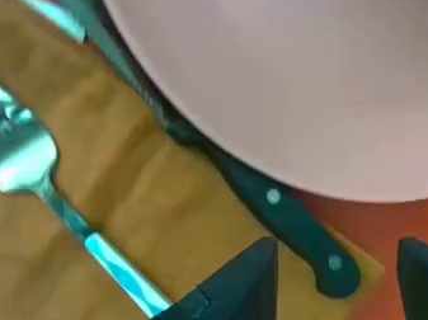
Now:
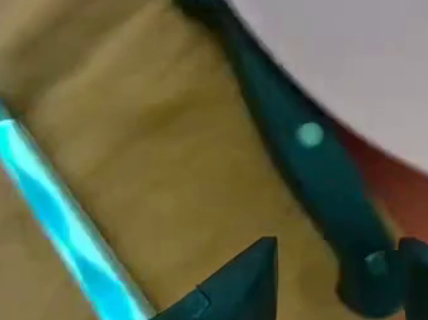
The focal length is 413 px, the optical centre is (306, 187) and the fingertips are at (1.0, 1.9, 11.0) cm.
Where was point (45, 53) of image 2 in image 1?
[109, 190]
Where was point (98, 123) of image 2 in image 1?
[146, 221]
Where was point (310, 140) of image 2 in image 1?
[274, 199]
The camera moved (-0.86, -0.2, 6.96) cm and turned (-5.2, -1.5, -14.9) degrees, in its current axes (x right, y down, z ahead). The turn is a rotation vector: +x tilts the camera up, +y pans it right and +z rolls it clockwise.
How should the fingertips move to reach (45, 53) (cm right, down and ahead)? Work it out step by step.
Same point in image 1: (109, 190)
Lens distortion: small
With the camera's turn undone = (109, 190) rotated by (5.2, 1.5, 14.9) degrees = (131, 104)
Disparity in x = 131 - 45 = 86 px
Pixels from centre = 131 - 306 = -175 px
Depth = (focal length * move right - pixels from centre * move ahead) / disparity = (413 * (-0.86) - (-175) * 6.96) / 86 = (-355.18 - (-1218)) / 86 = 862.82 / 86 = 10.0 cm
Right of the camera = (x - centre x) * depth / focal length = (45 - 306) * 10.0 / 413 = -6.3 cm
Down from the camera = (y - centre y) * depth / focal length = (53 - 187) * 10.0 / 413 = -3.2 cm
From the fingertips = (right, down, depth) - fingertips = (-6.3, -3.2, 10.0) - (1.0, 1.9, 11.0) = (-7.3, -5.1, -1.0) cm
Between the fingers? no
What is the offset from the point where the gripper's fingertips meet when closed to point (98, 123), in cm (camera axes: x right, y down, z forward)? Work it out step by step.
Same point in image 1: (146, 221)
Lens distortion: small
With the camera's turn undone = (146, 221) rotated by (5.2, 1.5, 14.9) degrees = (160, 143)
Disparity in x = 160 - 98 = 62 px
Pixels from centre = 160 - 306 = -146 px
Depth = (focal length * move right - pixels from centre * move ahead) / disparity = (413 * (-0.86) - (-146) * 6.96) / 62 = (-355.18 - (-1016.16)) / 62 = 660.98 / 62 = 10.7 cm
Right of the camera = (x - centre x) * depth / focal length = (98 - 306) * 10.7 / 413 = -5.4 cm
Down from the camera = (y - centre y) * depth / focal length = (123 - 187) * 10.7 / 413 = -1.7 cm
From the fingertips = (right, down, depth) - fingertips = (-5.4, -1.7, 10.7) - (1.0, 1.9, 11.0) = (-6.4, -3.6, -0.3) cm
Between the fingers? no
